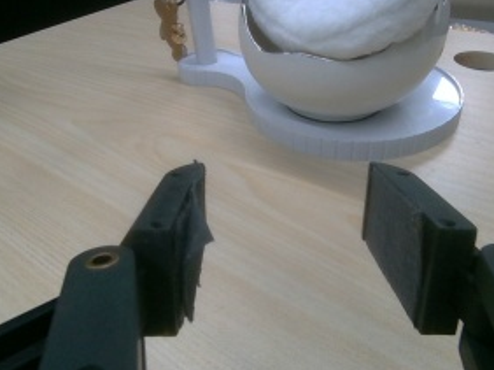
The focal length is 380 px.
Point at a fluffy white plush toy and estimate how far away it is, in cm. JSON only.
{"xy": [338, 6], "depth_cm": 19.8}
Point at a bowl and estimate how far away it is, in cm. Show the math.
Pixel: (330, 90)
Opposite edges: (246, 62), (439, 57)
Apparent span = √((439 - 246)² + (62 - 57)²) = 193 px
Actual span ≈ 11.9 cm
Distance from the camera = focal length · actual span / apparent span = 380 · 11.9 / 193 = 23.4 cm
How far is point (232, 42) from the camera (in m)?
0.447
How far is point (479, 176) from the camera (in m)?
0.227
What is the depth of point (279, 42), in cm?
22.3
